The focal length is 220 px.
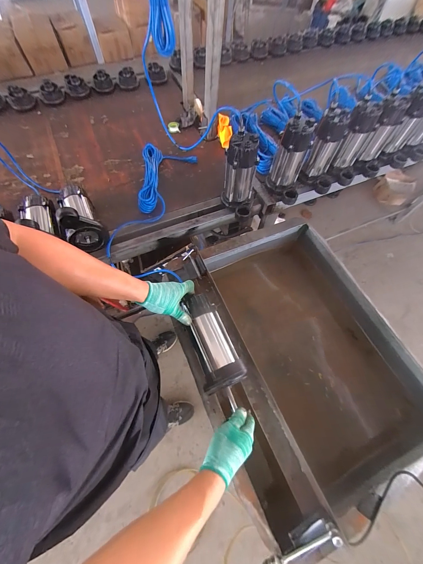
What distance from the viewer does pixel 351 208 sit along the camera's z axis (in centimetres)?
180.0

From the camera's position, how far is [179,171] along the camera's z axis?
3.013 ft

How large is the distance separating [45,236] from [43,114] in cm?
105.7

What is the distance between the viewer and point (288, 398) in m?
0.715

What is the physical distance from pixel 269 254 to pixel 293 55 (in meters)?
1.306

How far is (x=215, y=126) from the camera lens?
958 mm

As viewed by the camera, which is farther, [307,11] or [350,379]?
[307,11]

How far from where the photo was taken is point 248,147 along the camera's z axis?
25.37 inches

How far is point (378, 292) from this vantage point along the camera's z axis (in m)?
1.530

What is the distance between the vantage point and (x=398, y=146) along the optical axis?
907mm

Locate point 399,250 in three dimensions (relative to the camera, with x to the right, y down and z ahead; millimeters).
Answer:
(1371, -230, 1603)

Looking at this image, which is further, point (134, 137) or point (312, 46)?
point (312, 46)

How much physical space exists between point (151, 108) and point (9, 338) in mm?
1229

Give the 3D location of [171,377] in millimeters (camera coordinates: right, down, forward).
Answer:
(-235, 561, 1294)

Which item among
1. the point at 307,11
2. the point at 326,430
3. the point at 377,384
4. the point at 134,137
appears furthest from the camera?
the point at 307,11

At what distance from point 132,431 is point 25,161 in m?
1.132

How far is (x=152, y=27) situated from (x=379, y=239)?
6.217ft

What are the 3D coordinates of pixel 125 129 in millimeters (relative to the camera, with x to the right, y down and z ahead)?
(-385, -681, 985)

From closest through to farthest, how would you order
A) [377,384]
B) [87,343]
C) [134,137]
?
[87,343], [377,384], [134,137]

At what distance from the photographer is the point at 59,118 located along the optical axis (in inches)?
39.80

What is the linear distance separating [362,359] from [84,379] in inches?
34.04

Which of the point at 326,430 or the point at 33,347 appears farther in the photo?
the point at 326,430

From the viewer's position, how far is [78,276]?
0.400 meters
